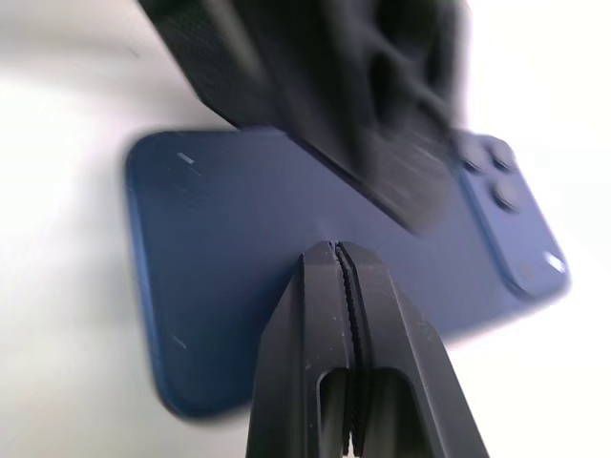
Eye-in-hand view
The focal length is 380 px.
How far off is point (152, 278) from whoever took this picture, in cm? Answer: about 8.4 centimetres
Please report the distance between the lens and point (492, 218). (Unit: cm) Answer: about 13.8 centimetres
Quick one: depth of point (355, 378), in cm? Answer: about 6.0 centimetres
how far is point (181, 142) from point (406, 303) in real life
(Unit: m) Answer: about 0.068 metres
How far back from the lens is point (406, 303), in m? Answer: about 0.070 metres
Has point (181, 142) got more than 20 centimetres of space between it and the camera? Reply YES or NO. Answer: NO
